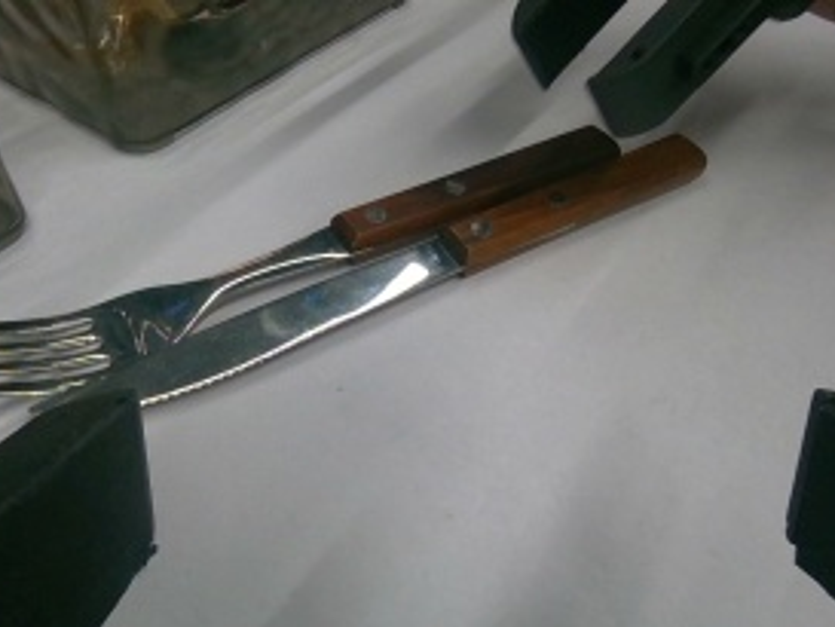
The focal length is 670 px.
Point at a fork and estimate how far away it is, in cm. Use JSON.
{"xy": [32, 359], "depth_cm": 15.3}
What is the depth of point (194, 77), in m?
0.200
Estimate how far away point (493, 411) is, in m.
0.159
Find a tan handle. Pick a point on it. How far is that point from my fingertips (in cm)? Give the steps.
Where the fingertips would meet: pixel (463, 411), depth ≈ 11.4 cm
Tan handle: pixel (662, 166), depth ≈ 20.8 cm
Forward = object depth − fingertip depth = 20.8 − 11.4 = 9.4 cm
Right of the fingertips ≈ 7.0 cm
Down from the fingertips ≈ -7.0 cm
Total distance = √(forward² + right² + down²) = √(9.4² + 7.0² + (-7.0)²) = 13.7 cm
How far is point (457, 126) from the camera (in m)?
0.228
